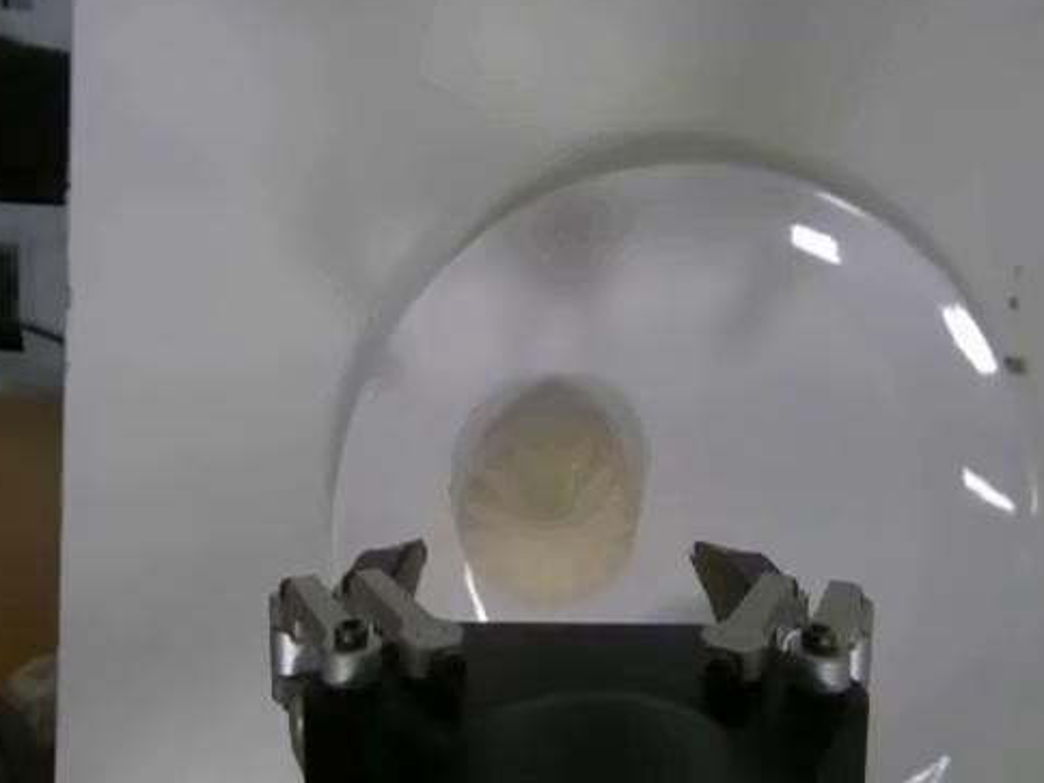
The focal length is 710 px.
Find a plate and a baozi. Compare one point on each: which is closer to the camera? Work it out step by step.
Plate: pixel (866, 402), depth ≈ 33.2 cm
Baozi: pixel (546, 495), depth ≈ 27.9 cm
Depths: 27.9 < 33.2
Closer to the camera: baozi
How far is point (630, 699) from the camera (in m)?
0.135
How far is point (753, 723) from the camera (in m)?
0.134
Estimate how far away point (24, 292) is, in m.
0.782
